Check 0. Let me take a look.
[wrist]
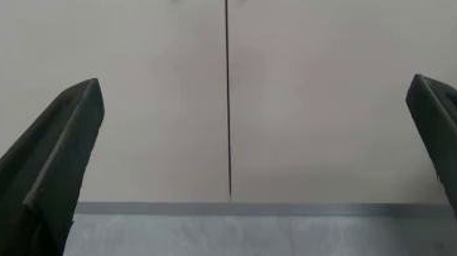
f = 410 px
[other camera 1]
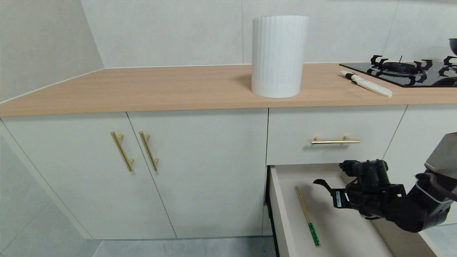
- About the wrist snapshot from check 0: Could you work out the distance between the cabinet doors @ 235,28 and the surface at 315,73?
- ~139 millimetres.
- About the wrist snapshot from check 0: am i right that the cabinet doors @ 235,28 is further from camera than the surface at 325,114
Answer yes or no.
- No.
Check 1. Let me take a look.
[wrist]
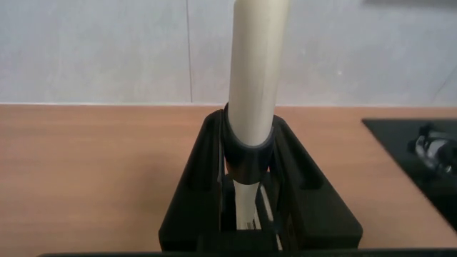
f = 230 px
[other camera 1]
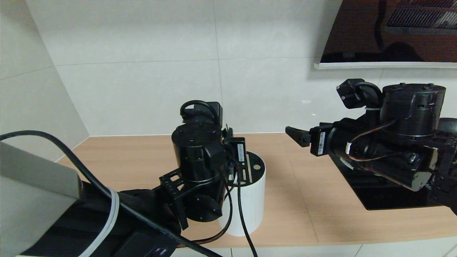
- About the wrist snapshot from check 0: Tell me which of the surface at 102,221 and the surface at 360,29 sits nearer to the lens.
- The surface at 360,29.
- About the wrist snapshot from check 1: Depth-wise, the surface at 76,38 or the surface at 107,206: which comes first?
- The surface at 107,206.
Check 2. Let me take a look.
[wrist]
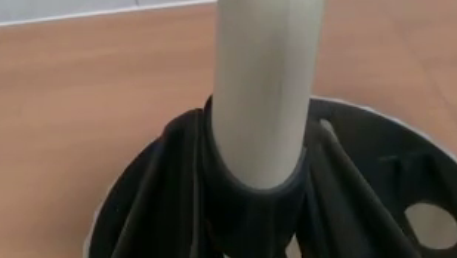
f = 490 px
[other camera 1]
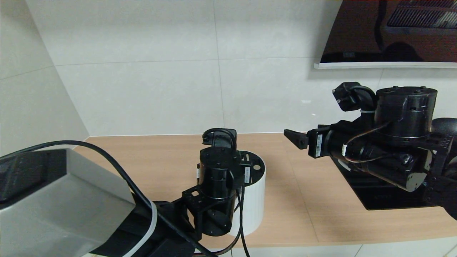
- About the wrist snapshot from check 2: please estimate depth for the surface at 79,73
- ~571 millimetres.
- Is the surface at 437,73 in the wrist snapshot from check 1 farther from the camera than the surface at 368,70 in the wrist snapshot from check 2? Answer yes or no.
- Yes.
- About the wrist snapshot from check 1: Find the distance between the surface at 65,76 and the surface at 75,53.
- ~87 millimetres.
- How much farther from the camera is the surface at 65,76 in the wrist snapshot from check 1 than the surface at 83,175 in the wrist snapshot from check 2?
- 228 millimetres.
